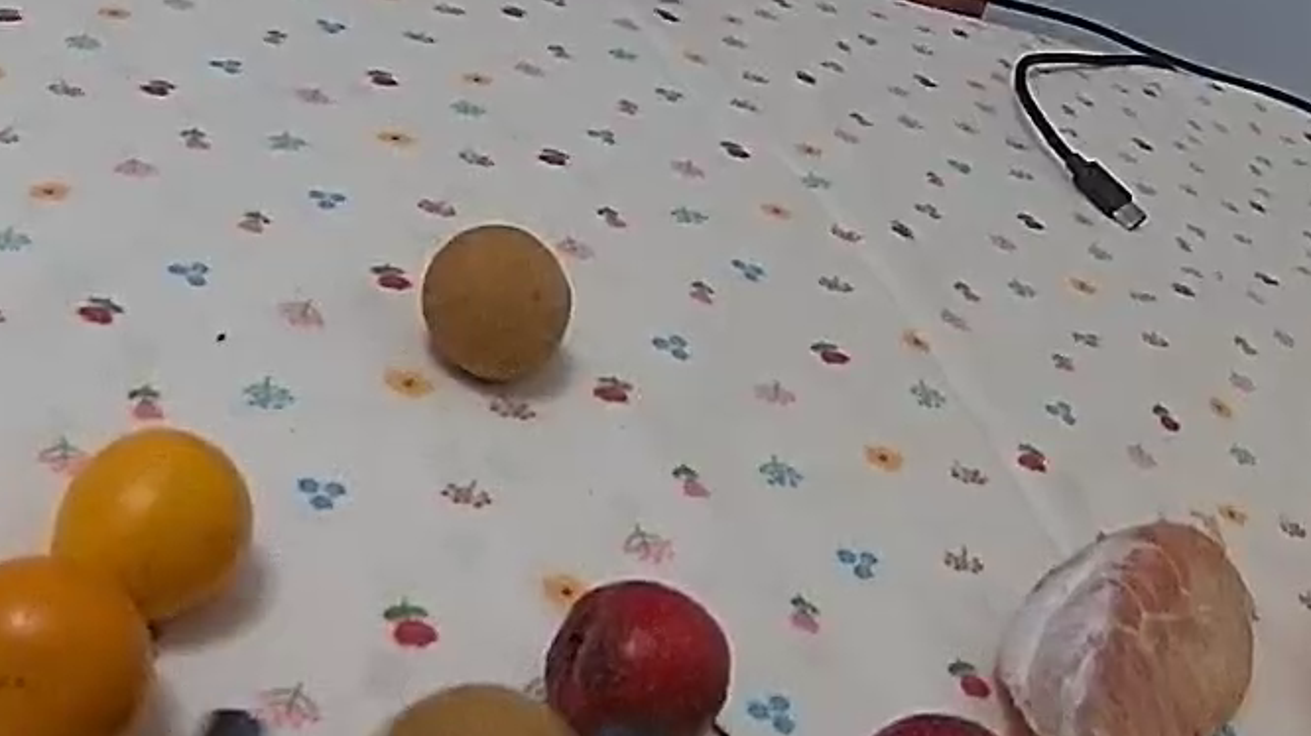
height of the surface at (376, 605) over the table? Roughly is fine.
0 mm
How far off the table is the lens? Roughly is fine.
142 mm
